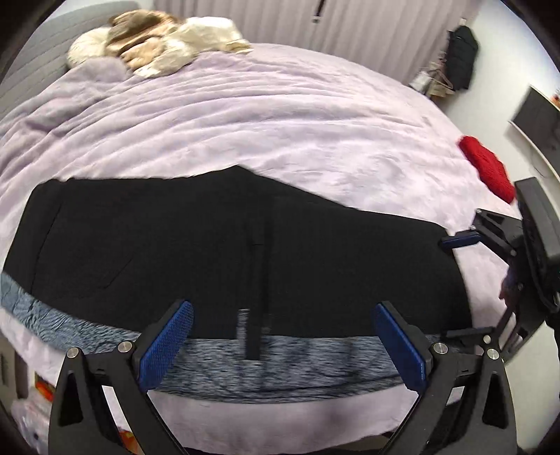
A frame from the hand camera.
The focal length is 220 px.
Prompt: Can you tell me which is farther away, point 171,166 or point 110,324?
Response: Point 171,166.

Prompt: Between point 110,324 and point 368,400, how far is it, in mm?
Response: Approx. 209 millimeters.

Prompt: As seen in the photo, which lies farther from the camera: point 182,312 or point 244,173?
Response: Point 244,173.

Prompt: Please tell me the depth of point 368,400 as seen from the camera. (in mm)
Response: Approx. 129 millimeters.

Prompt: Judging from the image, how far is point 405,127 from point 244,173, in mm?
Response: Approx. 502 millimeters.

Prompt: Is the separation between point 334,307 and the camera under 240 millimeters? Write 1 for yes and 0 for no.
Response: 1

